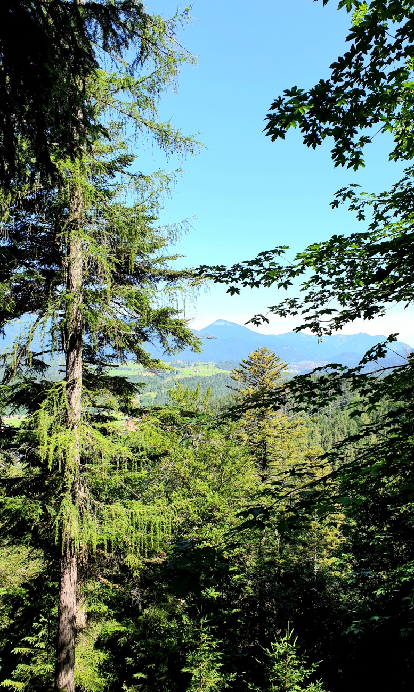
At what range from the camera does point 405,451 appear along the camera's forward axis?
302 cm

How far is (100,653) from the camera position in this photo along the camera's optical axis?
6.70 m

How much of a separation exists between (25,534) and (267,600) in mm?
11135

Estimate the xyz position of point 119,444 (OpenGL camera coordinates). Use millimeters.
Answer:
(-1514, -1704, -5371)

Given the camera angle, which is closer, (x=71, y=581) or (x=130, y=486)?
(x=71, y=581)

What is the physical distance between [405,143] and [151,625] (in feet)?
38.9

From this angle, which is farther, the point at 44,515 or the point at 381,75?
the point at 44,515

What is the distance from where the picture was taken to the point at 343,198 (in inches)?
160

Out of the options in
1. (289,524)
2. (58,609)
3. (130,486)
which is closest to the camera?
(289,524)

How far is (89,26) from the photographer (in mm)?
2795

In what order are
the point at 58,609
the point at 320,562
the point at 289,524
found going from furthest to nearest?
the point at 320,562, the point at 58,609, the point at 289,524

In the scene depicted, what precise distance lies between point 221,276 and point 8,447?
14.8 ft

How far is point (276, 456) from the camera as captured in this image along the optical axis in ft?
63.8

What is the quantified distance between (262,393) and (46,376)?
15.6 feet

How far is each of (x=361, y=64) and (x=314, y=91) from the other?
351mm

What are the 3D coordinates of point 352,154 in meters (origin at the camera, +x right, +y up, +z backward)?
(1.32, 1.74, -2.80)

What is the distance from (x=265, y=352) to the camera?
20.9 metres

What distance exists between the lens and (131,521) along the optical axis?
5.29 meters

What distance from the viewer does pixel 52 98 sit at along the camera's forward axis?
7.29ft

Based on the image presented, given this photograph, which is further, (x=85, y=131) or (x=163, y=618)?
(x=163, y=618)

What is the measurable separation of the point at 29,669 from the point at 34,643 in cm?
75

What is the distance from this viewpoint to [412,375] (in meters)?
2.96

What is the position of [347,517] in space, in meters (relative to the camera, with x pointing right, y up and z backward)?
(6.75, -8.28, -14.93)
